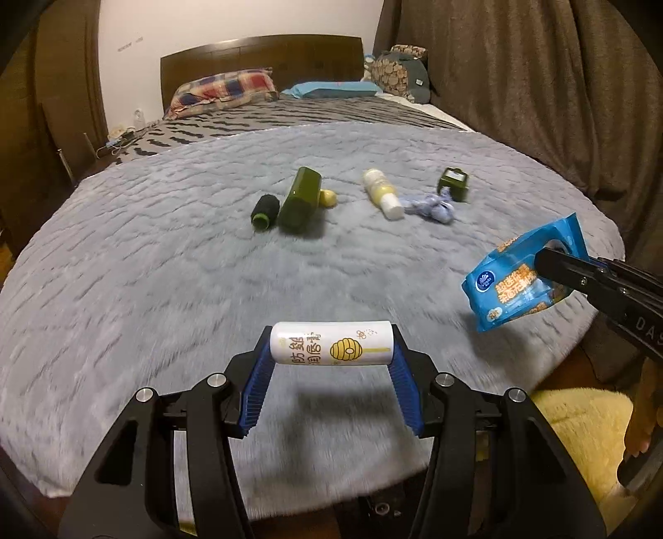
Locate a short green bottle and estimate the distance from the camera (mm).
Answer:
(453,183), 316 mm

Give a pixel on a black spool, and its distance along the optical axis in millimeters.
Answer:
(263, 212), 264 millimeters

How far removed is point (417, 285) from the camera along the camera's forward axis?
0.21 meters

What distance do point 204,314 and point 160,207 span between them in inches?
9.34

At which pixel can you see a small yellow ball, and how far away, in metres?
[327, 198], 0.307 metres

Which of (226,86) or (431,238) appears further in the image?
(226,86)

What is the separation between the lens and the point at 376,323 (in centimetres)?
10.9

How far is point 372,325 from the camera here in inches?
4.22

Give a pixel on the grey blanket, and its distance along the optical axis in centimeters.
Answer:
[165,290], 20.0 centimeters

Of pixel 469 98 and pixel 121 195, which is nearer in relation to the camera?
pixel 121 195

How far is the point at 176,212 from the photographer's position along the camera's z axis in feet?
0.99

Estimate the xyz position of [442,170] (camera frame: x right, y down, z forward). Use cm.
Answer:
(20.4, -17.9, 41.9)

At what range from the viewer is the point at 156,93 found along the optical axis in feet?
3.79

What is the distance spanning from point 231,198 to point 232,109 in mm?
1162

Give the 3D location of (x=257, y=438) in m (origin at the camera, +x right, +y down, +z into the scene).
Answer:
(-0.047, 0.107, 0.128)

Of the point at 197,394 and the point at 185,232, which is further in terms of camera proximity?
the point at 185,232

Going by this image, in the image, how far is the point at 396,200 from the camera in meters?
0.29

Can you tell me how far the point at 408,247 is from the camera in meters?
0.25

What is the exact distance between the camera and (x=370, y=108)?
1.07 metres

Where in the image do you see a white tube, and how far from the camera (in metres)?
(330, 343), 0.102 metres

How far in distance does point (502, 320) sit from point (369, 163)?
1.195 ft

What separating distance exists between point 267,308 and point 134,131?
6.603 ft

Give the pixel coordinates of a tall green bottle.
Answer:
(300, 199)
